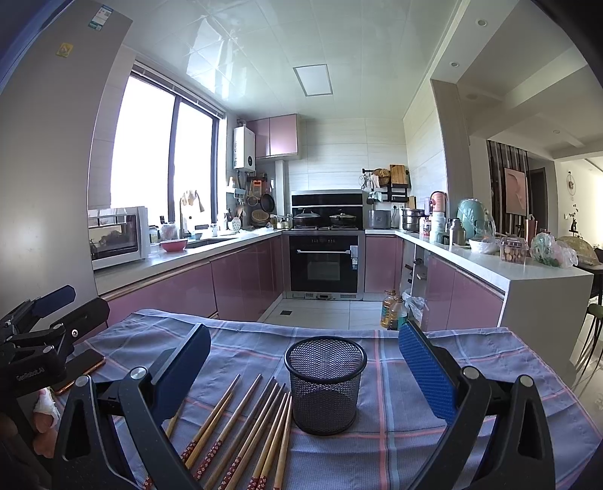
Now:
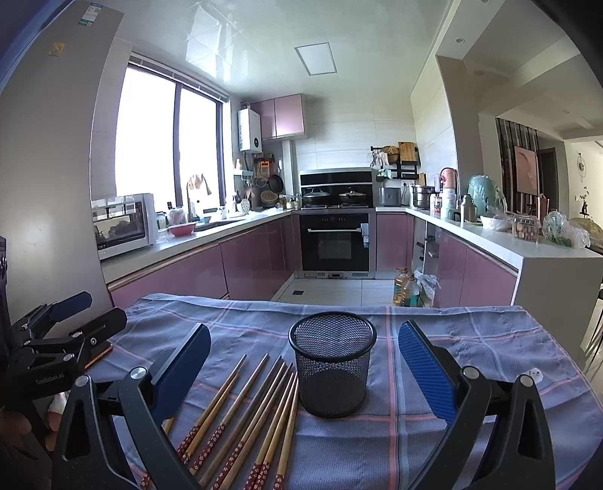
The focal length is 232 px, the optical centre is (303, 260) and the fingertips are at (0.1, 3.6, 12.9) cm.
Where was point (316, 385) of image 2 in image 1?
[309, 404]
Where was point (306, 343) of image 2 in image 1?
[300, 366]
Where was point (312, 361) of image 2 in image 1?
[307, 382]
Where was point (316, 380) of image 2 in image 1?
[309, 400]
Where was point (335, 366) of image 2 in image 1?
[328, 387]
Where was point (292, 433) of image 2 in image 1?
[287, 450]
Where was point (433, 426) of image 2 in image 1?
[421, 441]
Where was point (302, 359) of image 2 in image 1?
[296, 380]
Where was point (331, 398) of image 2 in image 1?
[324, 417]
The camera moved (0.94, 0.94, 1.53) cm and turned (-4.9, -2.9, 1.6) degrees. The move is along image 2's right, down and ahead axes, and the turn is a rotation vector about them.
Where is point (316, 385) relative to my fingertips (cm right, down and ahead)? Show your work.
In image 1: (309, 404)
Lens distortion: too large to triangulate
Depth by eye ≈ 20.3 cm
Right of the camera ≈ 1.3 cm
Down from the camera ≈ 12.2 cm
Offset = (right, down, depth) − fingertips = (1.3, 12.2, 20.3) − (0.1, 3.6, 12.9) = (1.2, 8.6, 7.4) cm
Between the fingers? no
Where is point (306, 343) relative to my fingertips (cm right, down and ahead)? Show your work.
In image 1: (300, 366)
Lens distortion: small
Corrected for the turn = (300, 366) rotated by (4.9, 2.9, -1.6) degrees = (314, 343)
Disparity in x = 314 − 306 = 8 px, too small to triangulate
Depth by eye ≈ 24.8 cm
Right of the camera ≈ 0.4 cm
Down from the camera ≈ 9.3 cm
Offset = (right, down, depth) − fingertips = (0.4, 9.3, 24.8) − (0.1, 3.6, 12.9) = (0.3, 5.7, 11.9) cm
Between the fingers? no
